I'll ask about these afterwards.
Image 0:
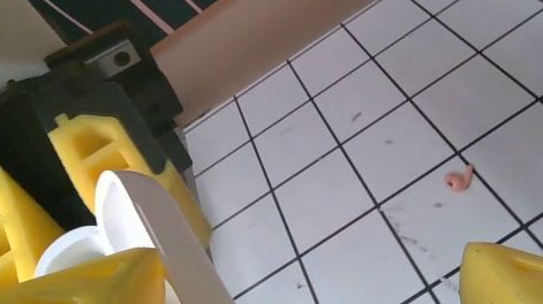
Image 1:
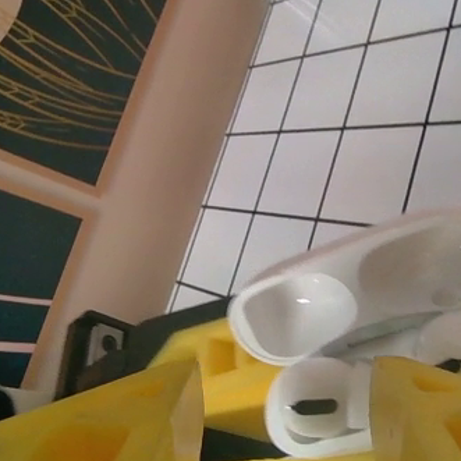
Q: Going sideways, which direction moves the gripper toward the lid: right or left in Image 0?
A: left
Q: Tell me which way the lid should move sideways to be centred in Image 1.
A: left
